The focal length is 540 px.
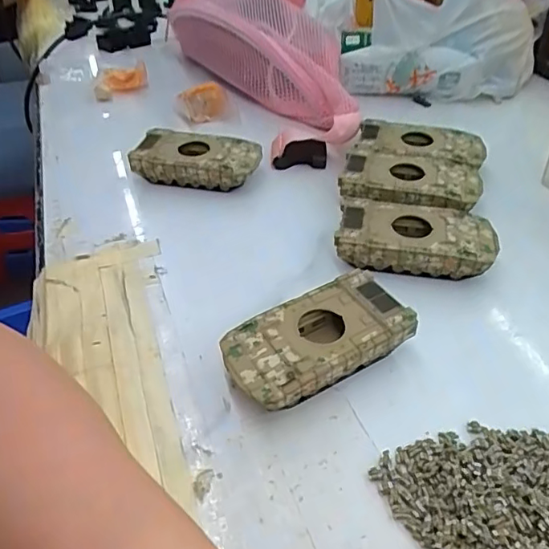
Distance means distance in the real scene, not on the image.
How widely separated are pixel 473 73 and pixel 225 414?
411mm

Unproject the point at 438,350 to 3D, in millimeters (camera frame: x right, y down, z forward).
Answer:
(90, 41, 297)

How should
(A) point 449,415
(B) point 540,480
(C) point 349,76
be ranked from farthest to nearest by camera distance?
1. (C) point 349,76
2. (A) point 449,415
3. (B) point 540,480

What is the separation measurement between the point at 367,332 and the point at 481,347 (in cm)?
7.1

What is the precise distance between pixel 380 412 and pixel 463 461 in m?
0.045

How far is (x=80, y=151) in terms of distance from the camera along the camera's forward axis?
0.640m

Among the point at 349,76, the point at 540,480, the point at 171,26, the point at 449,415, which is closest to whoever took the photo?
the point at 540,480

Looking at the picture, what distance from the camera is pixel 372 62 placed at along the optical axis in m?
0.517

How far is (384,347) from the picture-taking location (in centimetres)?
28.0

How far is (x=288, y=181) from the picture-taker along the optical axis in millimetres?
437

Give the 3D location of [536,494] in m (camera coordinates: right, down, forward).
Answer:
(0.112, 0.094, 0.232)

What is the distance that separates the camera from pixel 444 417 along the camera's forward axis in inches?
10.51

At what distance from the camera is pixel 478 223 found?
352 millimetres

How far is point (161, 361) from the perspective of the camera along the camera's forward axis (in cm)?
30.0

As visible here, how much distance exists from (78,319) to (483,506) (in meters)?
0.234

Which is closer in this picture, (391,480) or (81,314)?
(391,480)

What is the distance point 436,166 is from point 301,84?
6.33 inches

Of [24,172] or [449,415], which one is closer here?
[449,415]

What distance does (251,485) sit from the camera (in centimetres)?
24.5

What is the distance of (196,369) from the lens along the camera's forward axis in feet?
0.969

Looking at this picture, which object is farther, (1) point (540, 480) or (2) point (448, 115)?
(2) point (448, 115)

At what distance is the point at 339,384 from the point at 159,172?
223mm

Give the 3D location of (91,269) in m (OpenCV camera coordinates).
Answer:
(-0.120, -0.003, 0.357)
